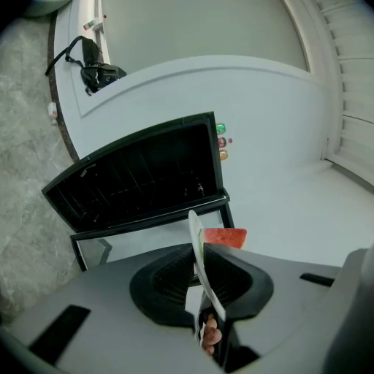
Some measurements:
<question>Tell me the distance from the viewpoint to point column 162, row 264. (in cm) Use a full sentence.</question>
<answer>The range from the camera to point column 162, row 264 is 6.3 centimetres.</answer>
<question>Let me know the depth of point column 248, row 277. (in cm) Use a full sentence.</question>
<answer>The camera is separated from point column 248, row 277 by 4.7 centimetres.</answer>
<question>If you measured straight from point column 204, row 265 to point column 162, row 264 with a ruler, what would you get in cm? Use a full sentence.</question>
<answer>The 3D distance between point column 204, row 265 and point column 162, row 264 comes to 5.3 centimetres.</answer>
